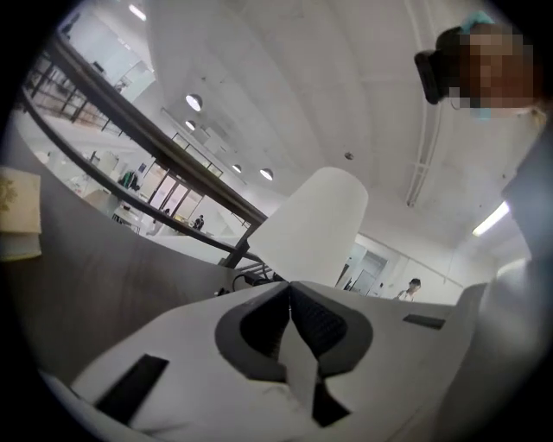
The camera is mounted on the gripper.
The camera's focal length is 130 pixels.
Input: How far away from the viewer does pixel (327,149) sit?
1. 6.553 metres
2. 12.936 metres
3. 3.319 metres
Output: 3.
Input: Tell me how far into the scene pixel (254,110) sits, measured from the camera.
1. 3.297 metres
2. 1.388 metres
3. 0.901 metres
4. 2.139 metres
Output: 1.
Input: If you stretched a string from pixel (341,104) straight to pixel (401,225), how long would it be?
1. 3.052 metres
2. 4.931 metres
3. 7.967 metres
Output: 1.
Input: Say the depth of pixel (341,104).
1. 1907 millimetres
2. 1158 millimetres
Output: 1.
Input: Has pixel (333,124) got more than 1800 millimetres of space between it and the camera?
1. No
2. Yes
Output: 2.
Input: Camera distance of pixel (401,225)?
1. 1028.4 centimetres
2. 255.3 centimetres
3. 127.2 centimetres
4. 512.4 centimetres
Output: 2.
